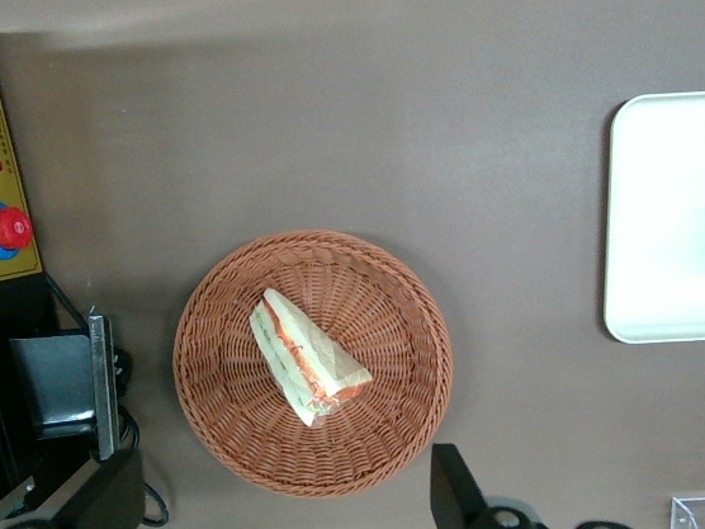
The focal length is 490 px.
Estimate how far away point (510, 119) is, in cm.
52.1
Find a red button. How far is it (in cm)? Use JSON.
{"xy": [3, 228], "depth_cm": 48.1}
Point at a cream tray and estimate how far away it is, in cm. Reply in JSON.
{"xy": [668, 232], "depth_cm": 53.6}
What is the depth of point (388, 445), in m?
0.551
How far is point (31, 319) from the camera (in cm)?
52.0
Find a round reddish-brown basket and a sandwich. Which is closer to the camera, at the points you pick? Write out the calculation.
Round reddish-brown basket: pixel (218, 411), depth: about 55.1 cm
Sandwich: pixel (306, 359), depth: about 46.4 cm
Depths: 46.4 < 55.1
Closer to the camera: sandwich
